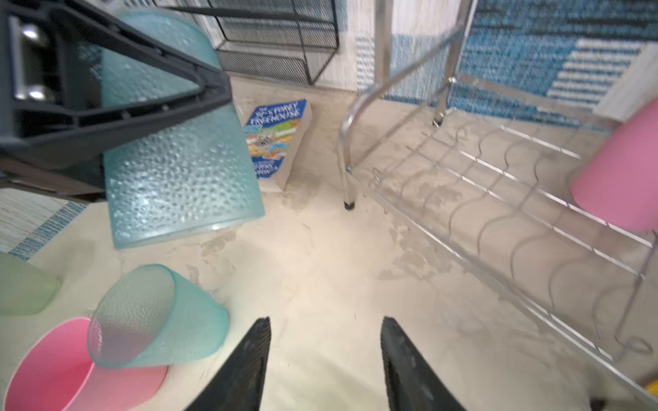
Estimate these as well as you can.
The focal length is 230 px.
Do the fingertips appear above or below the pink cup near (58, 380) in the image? above
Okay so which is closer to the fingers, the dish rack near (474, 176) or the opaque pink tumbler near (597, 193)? the opaque pink tumbler
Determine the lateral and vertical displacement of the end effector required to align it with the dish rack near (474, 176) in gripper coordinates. right by 9.1 in and down by 1.5 in
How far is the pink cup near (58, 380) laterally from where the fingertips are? left by 10.2 in
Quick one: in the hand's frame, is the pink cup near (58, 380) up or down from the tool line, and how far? down by 6.3 in
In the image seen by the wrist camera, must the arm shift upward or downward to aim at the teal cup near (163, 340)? down
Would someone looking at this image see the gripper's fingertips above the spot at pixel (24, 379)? yes
